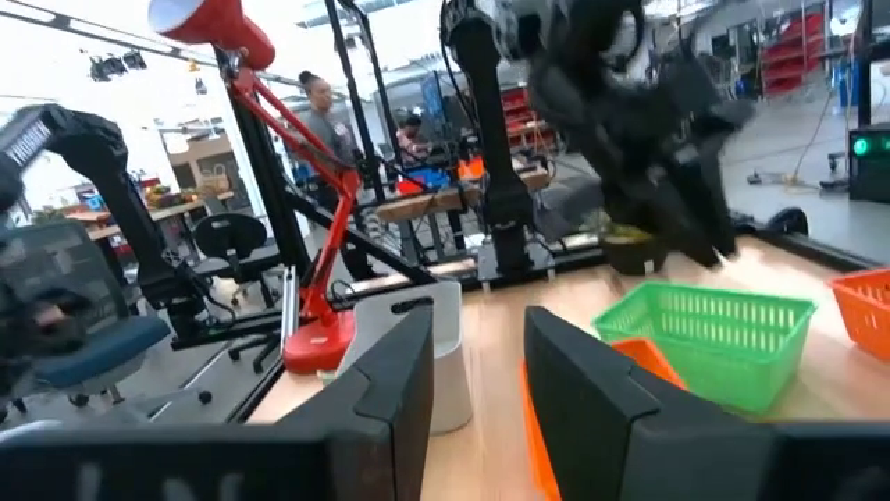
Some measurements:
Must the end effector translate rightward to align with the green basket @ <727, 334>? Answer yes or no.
yes

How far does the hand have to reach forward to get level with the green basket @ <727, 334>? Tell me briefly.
0.290 metres ahead.

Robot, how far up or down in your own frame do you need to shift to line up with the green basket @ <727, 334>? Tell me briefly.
Approximately 0.179 metres down.

